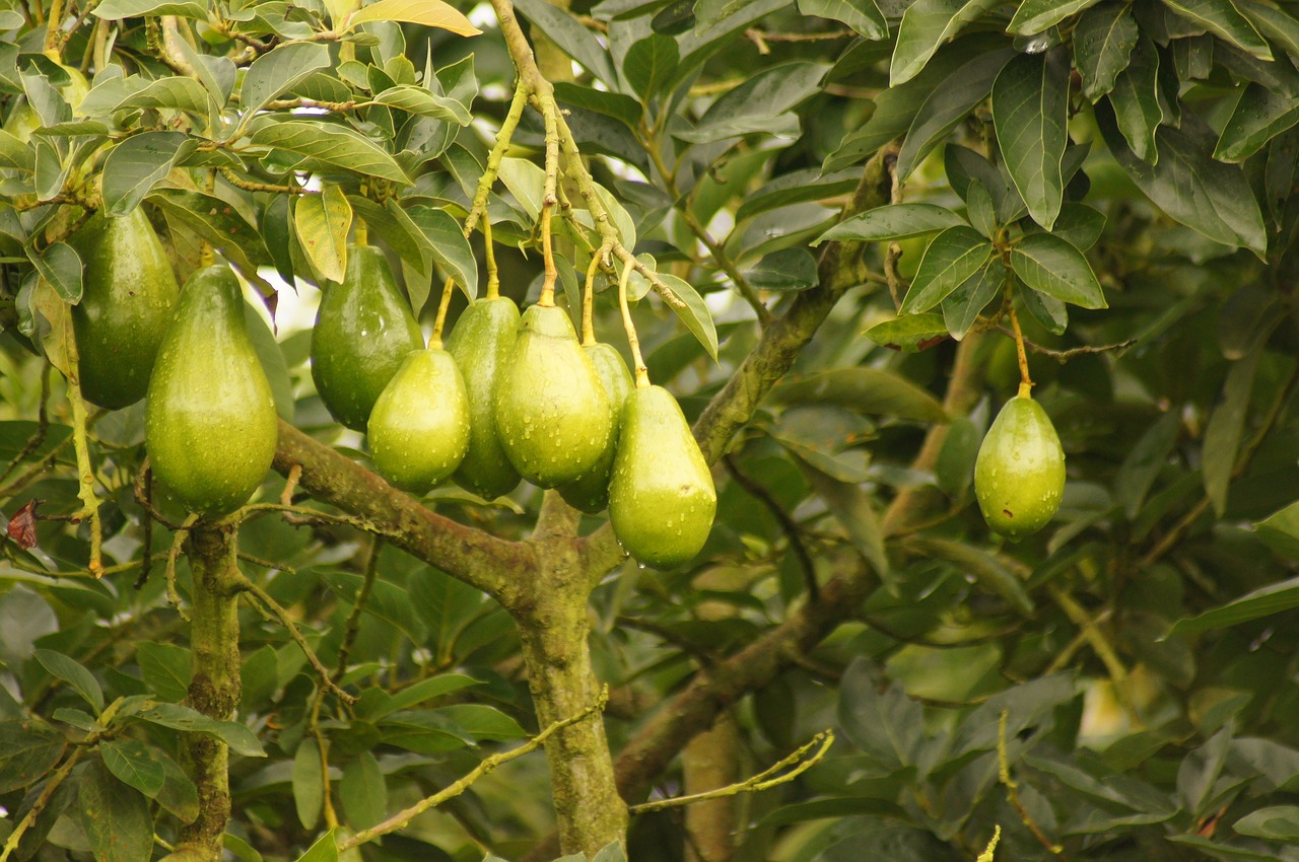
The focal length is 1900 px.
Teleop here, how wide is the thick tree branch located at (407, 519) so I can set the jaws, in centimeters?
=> Around 2.9 cm, I'd say.
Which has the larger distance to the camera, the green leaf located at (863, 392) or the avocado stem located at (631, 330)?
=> The green leaf is further.
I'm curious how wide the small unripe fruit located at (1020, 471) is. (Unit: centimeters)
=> It measures about 5.2 cm.
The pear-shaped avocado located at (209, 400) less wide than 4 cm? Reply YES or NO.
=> NO
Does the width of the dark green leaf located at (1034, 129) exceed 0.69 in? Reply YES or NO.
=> YES
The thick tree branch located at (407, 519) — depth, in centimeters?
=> Its depth is about 114.9 cm.
